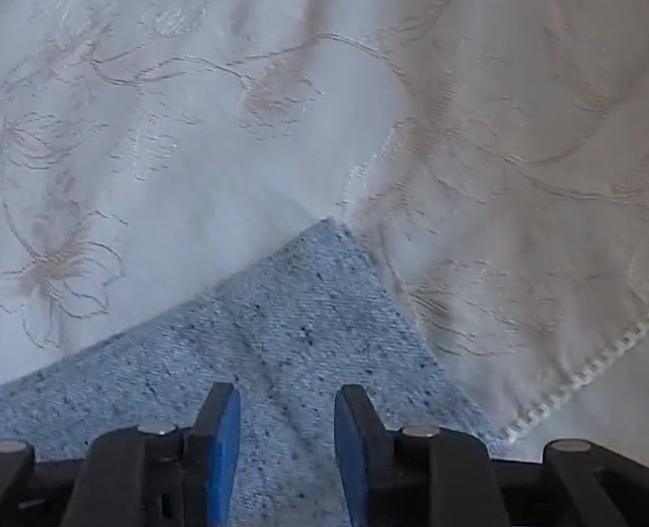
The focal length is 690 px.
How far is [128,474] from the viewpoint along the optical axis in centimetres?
8.1

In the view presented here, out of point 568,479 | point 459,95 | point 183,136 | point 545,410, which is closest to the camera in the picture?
point 568,479

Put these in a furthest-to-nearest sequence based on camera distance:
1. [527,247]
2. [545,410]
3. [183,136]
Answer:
[183,136], [527,247], [545,410]

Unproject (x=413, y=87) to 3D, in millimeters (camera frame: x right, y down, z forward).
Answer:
(40, -77, 295)

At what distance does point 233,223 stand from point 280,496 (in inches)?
4.78

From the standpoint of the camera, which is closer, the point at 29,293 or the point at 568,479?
the point at 568,479

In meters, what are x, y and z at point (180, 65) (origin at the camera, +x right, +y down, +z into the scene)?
(-0.077, -0.107, 0.356)

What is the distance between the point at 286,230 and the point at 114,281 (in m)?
0.081

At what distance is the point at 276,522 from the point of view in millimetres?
218

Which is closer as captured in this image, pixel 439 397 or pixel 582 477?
pixel 582 477

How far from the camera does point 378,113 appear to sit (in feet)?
0.978

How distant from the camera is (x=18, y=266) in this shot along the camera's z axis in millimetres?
316

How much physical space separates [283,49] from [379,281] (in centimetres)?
14.6

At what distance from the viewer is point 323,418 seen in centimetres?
23.3

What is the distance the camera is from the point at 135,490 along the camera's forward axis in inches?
3.04

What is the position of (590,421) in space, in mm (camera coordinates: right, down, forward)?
(84, 50, 201)

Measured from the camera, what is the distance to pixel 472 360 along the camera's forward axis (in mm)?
231

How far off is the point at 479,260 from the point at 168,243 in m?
0.135

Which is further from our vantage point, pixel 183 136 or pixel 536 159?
pixel 183 136

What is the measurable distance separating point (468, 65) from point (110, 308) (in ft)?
0.611

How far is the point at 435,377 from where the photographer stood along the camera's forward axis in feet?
0.752

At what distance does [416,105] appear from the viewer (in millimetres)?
291
